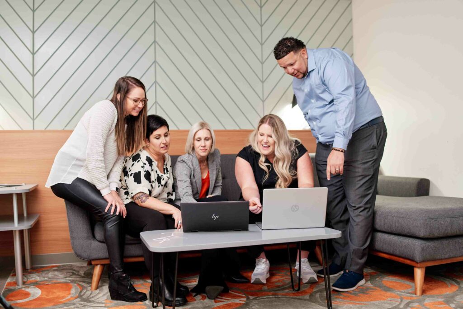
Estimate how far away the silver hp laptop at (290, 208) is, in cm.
183.3
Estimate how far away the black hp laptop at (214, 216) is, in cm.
178.1
